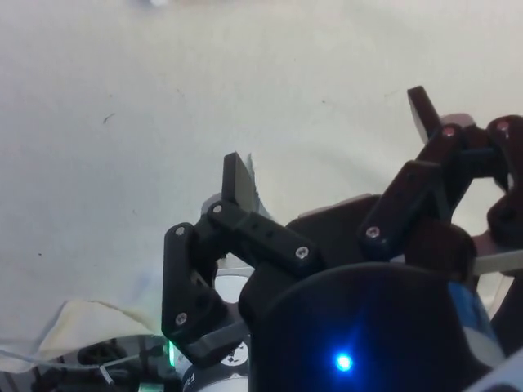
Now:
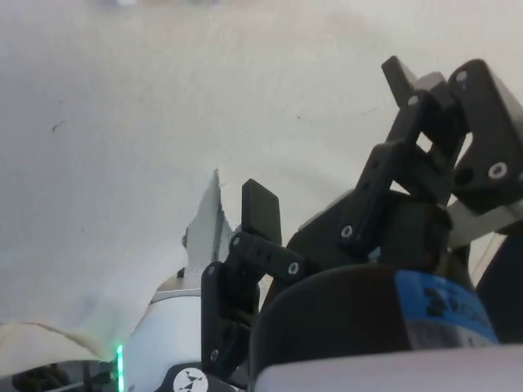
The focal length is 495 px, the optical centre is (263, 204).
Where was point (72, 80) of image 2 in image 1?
[118, 76]
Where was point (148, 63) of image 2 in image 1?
[183, 57]
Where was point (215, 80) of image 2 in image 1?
[243, 70]
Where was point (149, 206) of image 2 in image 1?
[190, 190]
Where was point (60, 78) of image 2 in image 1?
[108, 75]
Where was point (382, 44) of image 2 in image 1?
[398, 28]
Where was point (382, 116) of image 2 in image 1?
[405, 97]
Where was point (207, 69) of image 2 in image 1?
[236, 60]
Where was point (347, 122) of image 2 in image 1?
[371, 105]
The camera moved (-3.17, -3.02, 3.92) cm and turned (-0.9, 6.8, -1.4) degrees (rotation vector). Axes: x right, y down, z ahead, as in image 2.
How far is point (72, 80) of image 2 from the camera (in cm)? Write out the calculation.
In image 1: (118, 76)
Lens distortion: small
Without the rotation = (118, 76) rotated by (0.9, -6.8, 1.4) degrees = (54, 58)
Disparity in y = 58 - 80 = -22 px
Pixels from centre = 58 - 204 = -146 px
Depth = (focal length × move down - pixels from centre × move ahead) / disparity = (495 × (-3.02) - (-146) × 3.92) / (-22) = (-1494.9 - (-572.32)) / (-22) = -922.58 / (-22) = 41.9 cm
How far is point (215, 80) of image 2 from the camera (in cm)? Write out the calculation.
In image 1: (243, 70)
Lens distortion: small
Without the rotation = (243, 70) rotated by (0.9, -6.8, 1.4) degrees = (187, 59)
Disparity in x = 187 - 215 = -28 px
Pixels from centre = 187 - 263 = -76 px
Depth = (focal length × move right - pixels from centre × move ahead) / disparity = (495 × (-3.17) - (-76) × 3.92) / (-28) = (-1569.15 - (-297.92)) / (-28) = -1271.23 / (-28) = 45.4 cm
